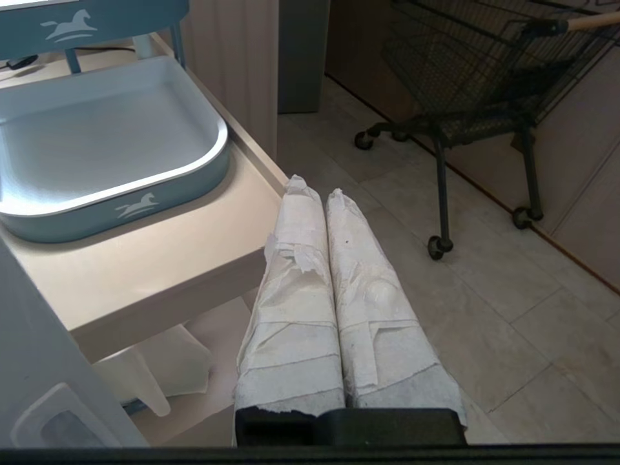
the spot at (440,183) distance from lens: 1.70 m
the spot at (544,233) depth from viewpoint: 1.89 m
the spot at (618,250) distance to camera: 1.65 m
